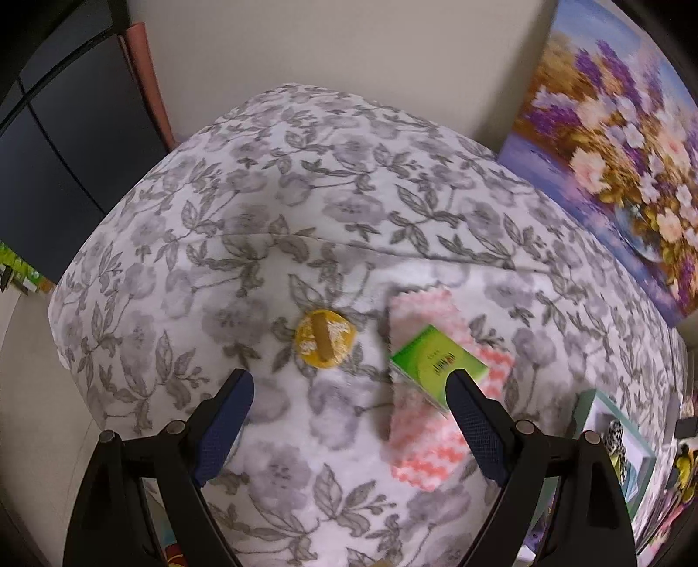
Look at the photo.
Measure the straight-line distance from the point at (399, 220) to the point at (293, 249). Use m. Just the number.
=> 0.127
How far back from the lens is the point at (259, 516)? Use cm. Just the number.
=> 17.6
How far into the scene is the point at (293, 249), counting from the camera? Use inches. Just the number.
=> 10.7
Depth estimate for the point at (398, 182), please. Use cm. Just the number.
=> 32.8
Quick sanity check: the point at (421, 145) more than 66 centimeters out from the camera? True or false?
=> false
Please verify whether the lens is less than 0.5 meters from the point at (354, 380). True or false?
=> true
